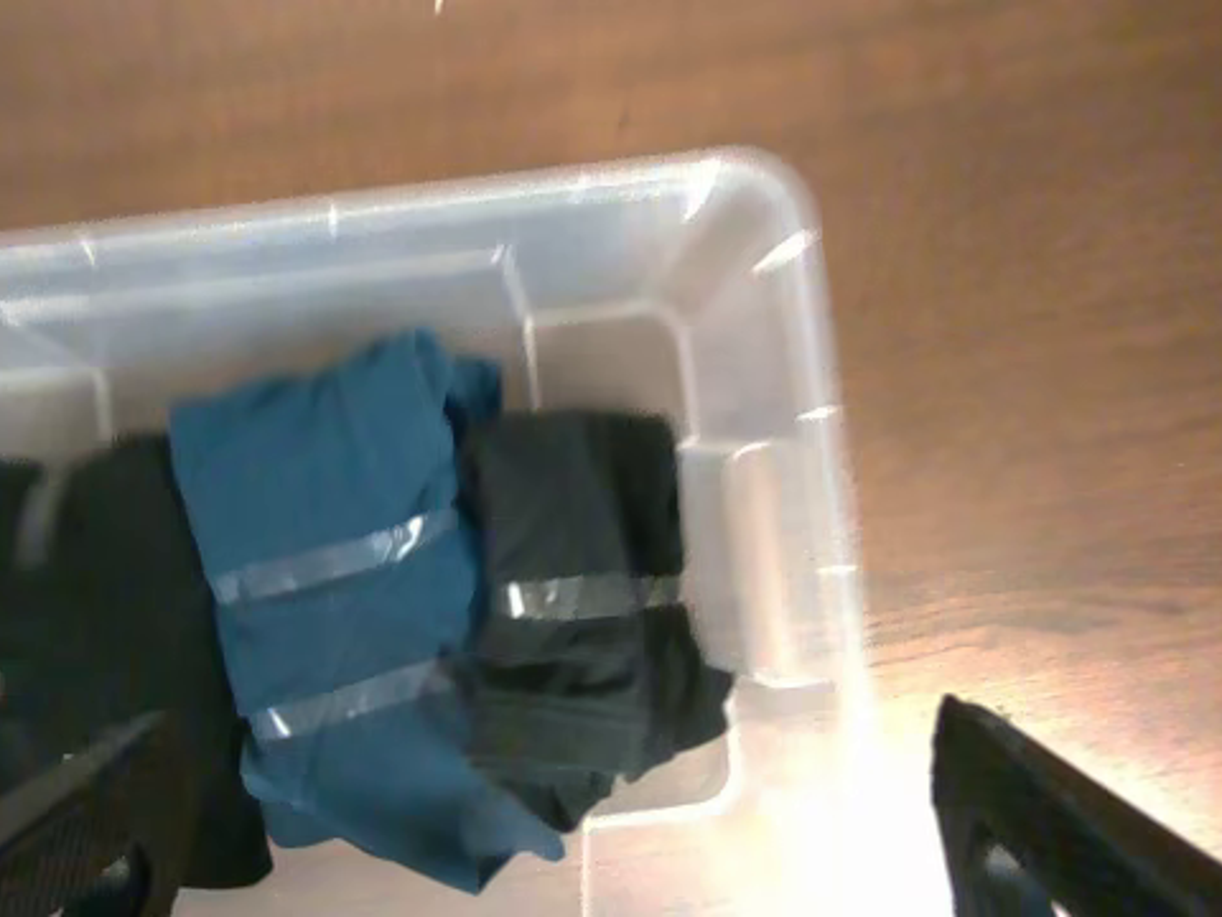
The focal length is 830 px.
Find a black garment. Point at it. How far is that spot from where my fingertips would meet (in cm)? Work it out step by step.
Where the fingertips would meet: at (527, 759), depth ≈ 9.5 cm
Black garment: at (602, 696), depth ≈ 31.6 cm
Ahead = object depth − fingertip depth = 31.6 − 9.5 = 22.1 cm
Right of the fingertips ≈ 2.8 cm
Down from the fingertips ≈ 5.7 cm
Distance = √(ahead² + right² + down²) = √(22.1² + 2.8² + 5.7²) = 23.0 cm
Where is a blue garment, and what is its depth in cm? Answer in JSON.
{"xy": [314, 454], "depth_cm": 31.5}
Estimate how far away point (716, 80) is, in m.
0.415
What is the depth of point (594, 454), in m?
0.337
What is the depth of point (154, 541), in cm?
33.7
